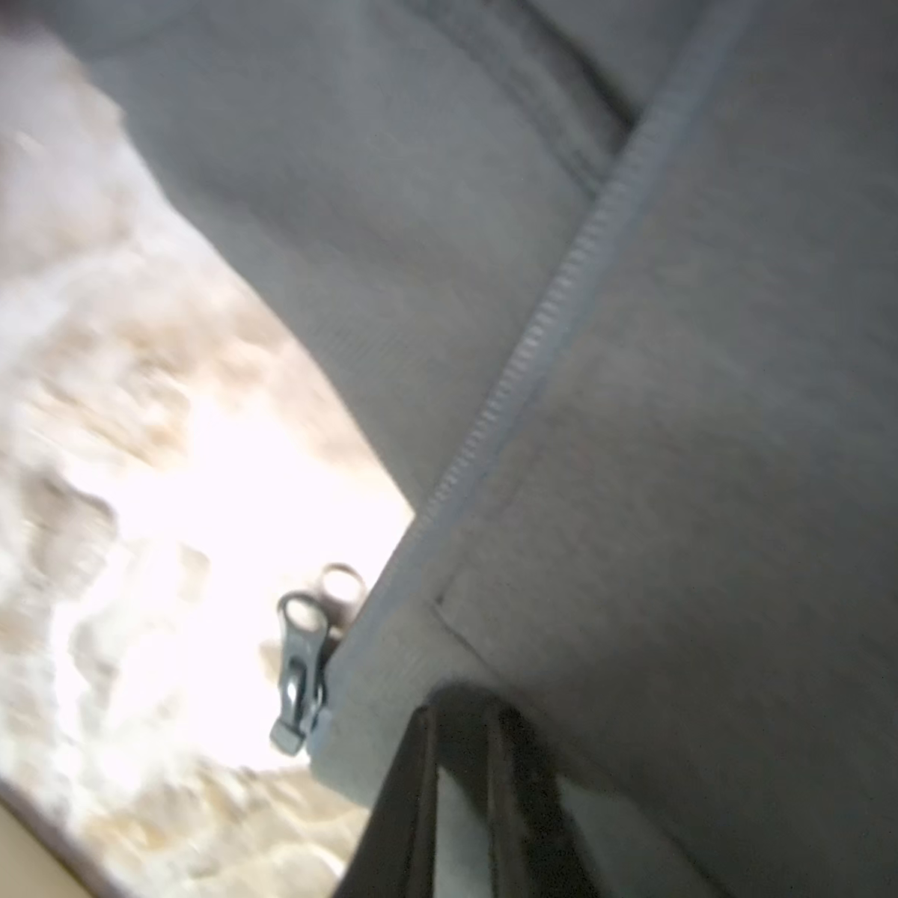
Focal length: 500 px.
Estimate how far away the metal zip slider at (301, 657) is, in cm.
11.1
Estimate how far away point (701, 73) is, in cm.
6.6
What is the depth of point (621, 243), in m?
0.072
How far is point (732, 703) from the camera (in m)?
0.079
